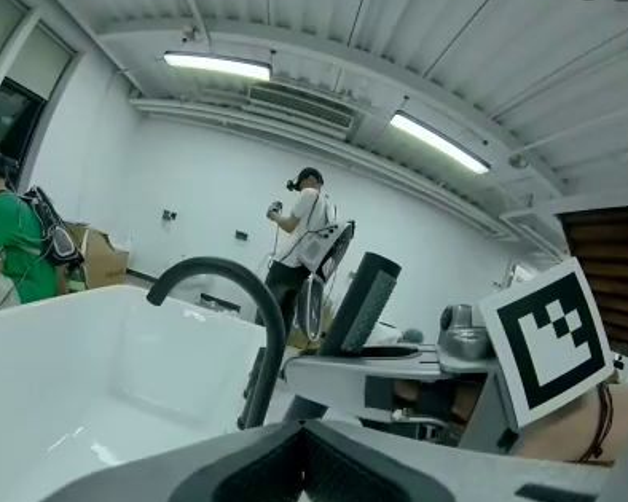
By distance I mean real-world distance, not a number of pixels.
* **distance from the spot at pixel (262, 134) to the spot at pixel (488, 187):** 3.41 m.
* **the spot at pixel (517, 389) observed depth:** 0.09 m.
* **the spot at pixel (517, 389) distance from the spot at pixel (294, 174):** 3.74 m.
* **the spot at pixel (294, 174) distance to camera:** 3.61 m.
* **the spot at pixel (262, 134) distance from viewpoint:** 3.53 m.
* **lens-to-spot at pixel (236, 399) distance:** 0.92 m.
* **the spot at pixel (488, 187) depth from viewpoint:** 3.27 m.
